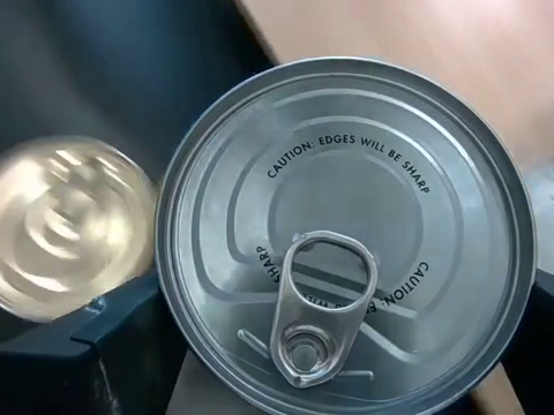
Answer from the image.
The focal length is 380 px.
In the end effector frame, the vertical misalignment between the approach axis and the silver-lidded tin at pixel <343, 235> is 0.022 m up.
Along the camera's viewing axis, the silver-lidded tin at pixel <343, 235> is 0.081 m out.
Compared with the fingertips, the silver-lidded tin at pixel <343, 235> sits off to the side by 0.003 m to the left.
